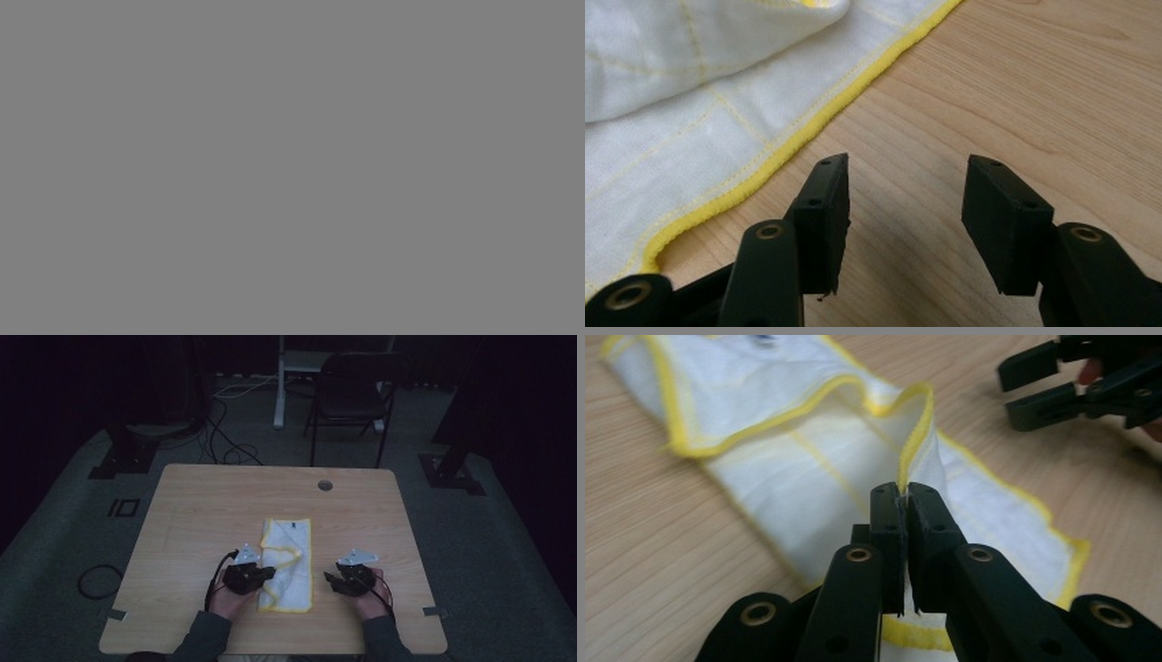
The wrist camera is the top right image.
### What is the distance between the camera and the bare wooden table at <1030, 86>?
6.0 inches

### Give me the difference in range between the spot at pixel <979, 13> and the spot at pixel <693, 177>, the first being farther.
1.9 inches

### Is it the spot at pixel <844, 215> or the spot at pixel <743, 286> that's closer to the camera?
the spot at pixel <743, 286>

### Taking depth into account, what's the distance between the bare wooden table at <1030, 86> and the spot at pixel <903, 164>?
3.1 inches

### Would the spot at pixel <785, 39> be more than 4 inches from the camera in this shot? Yes or no?
yes

### what is distance of the spot at pixel <903, 164> to the camera
5.2 inches

### the depth at the spot at pixel <708, 198>?
4.8 inches

